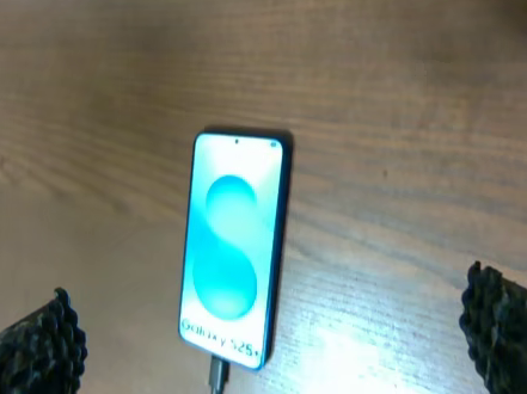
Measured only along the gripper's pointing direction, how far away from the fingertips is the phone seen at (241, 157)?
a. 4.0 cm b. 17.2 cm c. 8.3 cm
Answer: b.
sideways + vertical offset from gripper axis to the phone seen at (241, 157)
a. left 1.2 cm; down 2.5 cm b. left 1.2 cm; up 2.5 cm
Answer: a.
